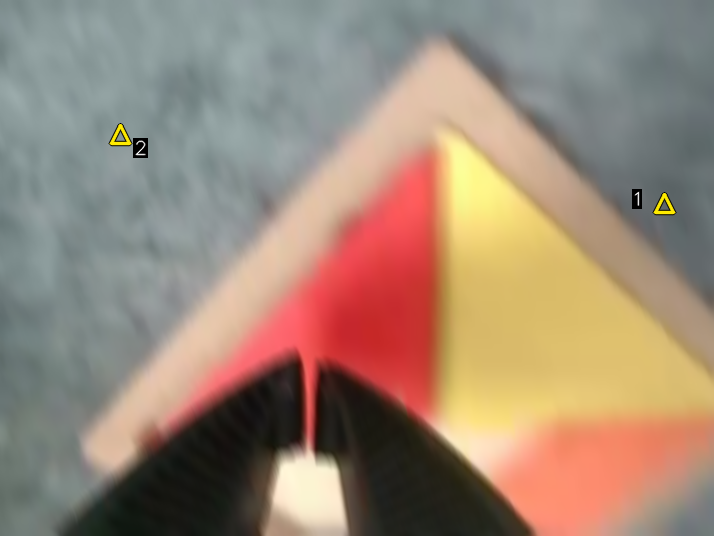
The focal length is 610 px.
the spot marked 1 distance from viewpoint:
5 inches
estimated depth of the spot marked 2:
5 inches
